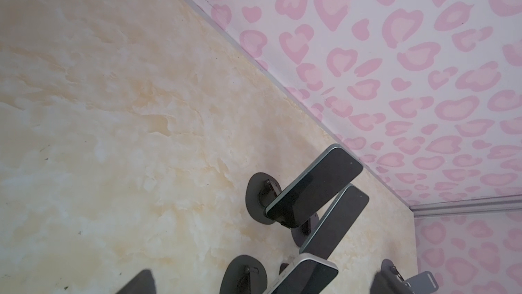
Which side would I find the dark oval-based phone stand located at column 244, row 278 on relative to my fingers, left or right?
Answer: That's left.
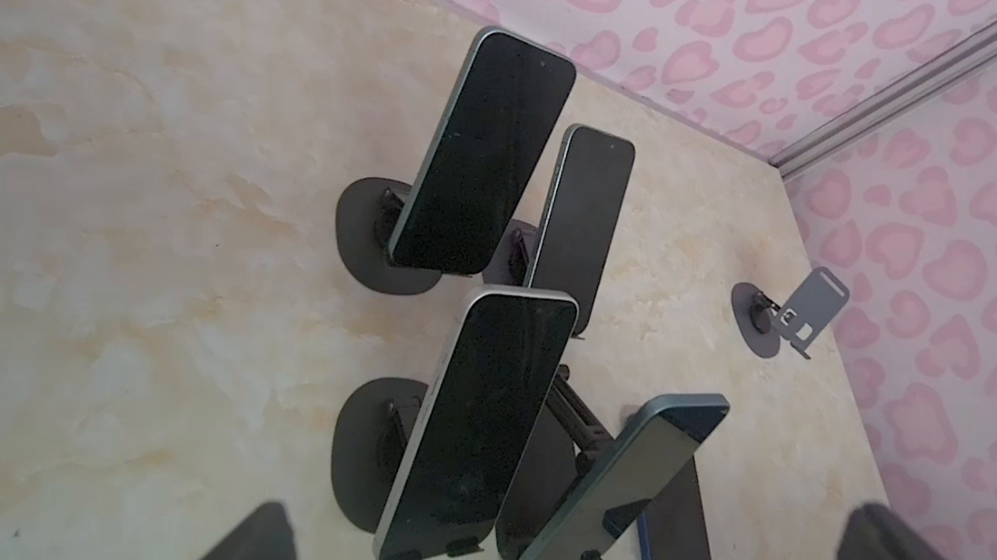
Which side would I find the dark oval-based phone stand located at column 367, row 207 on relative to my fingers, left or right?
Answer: That's left.
